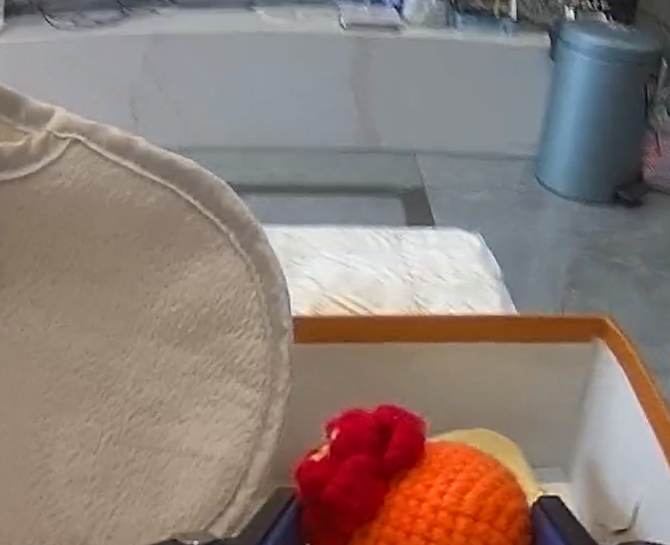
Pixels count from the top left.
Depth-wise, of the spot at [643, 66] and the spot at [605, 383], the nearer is the spot at [605, 383].
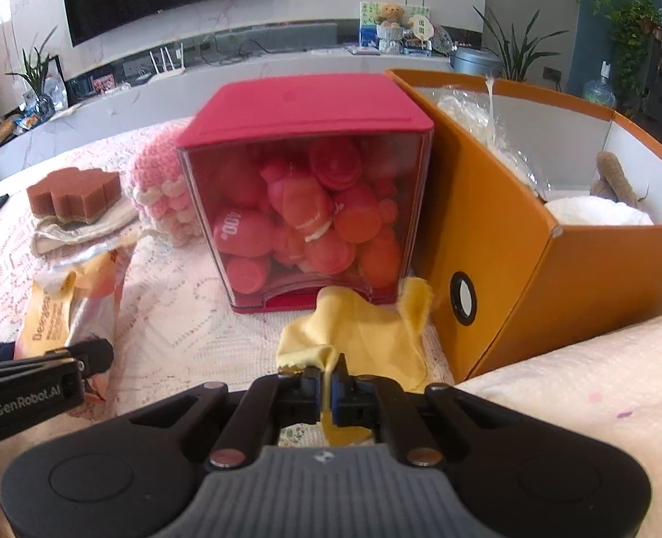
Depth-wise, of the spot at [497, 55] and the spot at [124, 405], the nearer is the spot at [124, 405].
